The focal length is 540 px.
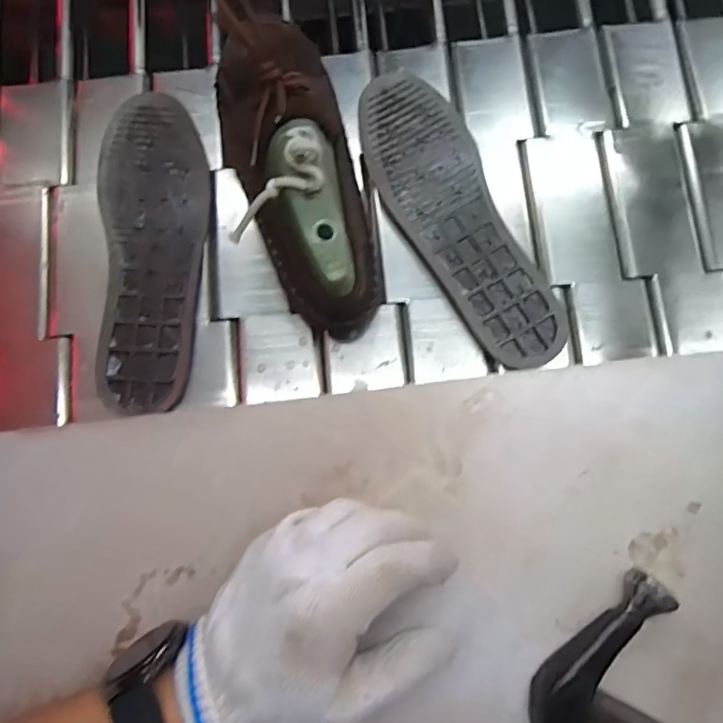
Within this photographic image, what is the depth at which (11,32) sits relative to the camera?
0.643 metres

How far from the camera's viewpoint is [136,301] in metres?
0.408

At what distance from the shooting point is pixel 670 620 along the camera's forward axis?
32.4cm

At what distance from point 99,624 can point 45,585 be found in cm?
4.2

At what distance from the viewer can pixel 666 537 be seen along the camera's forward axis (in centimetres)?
33.1

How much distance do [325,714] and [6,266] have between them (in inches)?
16.27

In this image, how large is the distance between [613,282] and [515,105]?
0.551ft

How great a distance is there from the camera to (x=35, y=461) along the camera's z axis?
13.57 inches

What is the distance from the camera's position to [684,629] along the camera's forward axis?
32.3 centimetres

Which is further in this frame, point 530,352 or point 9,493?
point 530,352

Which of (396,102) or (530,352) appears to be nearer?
(530,352)

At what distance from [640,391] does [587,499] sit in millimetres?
77

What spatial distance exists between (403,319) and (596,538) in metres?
0.200

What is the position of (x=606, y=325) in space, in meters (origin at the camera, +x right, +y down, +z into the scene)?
(0.186, -0.027, 0.411)

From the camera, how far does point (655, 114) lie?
47.4cm

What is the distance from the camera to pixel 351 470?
1.111ft

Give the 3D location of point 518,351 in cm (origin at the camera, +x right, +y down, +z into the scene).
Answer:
(11.6, -0.8, 40.1)

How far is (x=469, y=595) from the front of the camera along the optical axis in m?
0.328

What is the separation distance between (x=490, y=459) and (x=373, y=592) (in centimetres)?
12.1

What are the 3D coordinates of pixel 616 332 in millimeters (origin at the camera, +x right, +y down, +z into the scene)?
(193, -22, 410)

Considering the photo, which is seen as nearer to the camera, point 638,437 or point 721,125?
point 638,437

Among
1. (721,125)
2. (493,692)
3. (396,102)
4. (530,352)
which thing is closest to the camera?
(493,692)

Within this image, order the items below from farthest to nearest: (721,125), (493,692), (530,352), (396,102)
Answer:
(721,125) > (396,102) > (530,352) > (493,692)
